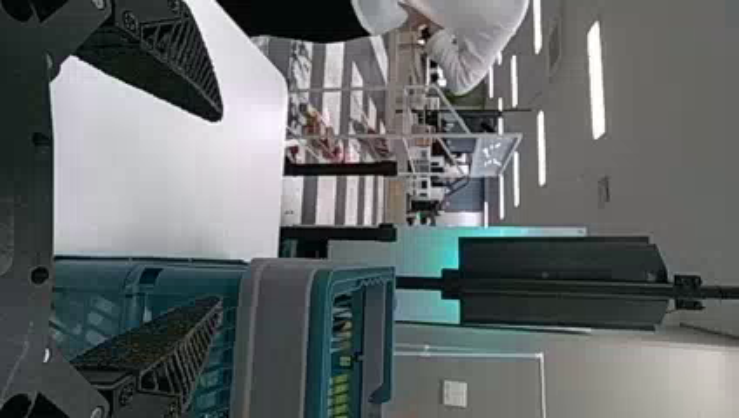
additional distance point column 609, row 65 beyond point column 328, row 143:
1.76 m.
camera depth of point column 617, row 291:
1.27 m.
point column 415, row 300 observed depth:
2.16 m.
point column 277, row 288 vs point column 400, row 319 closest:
Point column 277, row 288.
